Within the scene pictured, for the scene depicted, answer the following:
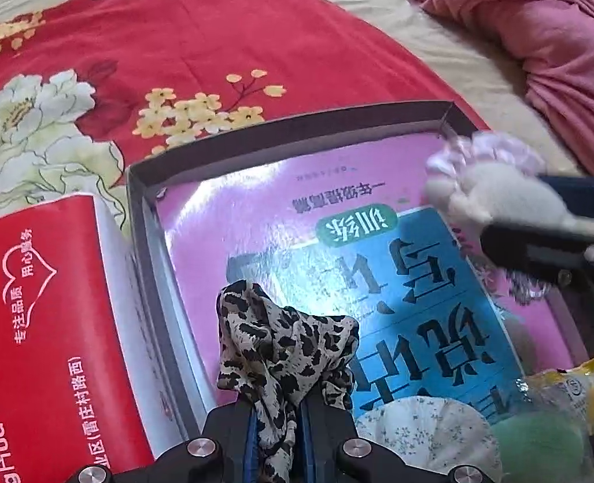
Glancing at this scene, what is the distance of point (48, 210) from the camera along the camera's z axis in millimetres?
103

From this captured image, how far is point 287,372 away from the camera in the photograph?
9.6 cm

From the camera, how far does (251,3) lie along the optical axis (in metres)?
0.35

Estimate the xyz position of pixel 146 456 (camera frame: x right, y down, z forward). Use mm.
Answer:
(-40, 56, 76)

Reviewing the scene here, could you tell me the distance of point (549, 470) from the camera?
0.10 m

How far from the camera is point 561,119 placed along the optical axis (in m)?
0.28

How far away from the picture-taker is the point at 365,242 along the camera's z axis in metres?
0.20

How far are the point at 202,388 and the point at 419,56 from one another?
0.38m

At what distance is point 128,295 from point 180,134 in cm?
15.8

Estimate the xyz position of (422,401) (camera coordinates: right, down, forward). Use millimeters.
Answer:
(54, 66, 133)

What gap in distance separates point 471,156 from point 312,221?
94 mm

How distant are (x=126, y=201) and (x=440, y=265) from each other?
19.3cm

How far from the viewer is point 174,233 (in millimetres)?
187

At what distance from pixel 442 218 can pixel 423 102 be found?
3.37 inches

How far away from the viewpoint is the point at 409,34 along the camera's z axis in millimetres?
374

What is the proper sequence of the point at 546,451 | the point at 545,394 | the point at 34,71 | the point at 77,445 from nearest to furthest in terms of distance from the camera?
the point at 77,445 < the point at 546,451 < the point at 545,394 < the point at 34,71

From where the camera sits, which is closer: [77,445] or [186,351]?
[77,445]

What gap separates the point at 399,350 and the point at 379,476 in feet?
0.37

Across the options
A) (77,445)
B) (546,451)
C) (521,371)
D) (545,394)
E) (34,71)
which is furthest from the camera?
(34,71)

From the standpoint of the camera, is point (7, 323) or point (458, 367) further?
point (458, 367)

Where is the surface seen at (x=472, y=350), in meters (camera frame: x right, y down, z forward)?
(0.097, 0.057, 0.172)

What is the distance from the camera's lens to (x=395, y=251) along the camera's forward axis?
19.7 cm

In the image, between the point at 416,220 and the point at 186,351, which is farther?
the point at 416,220
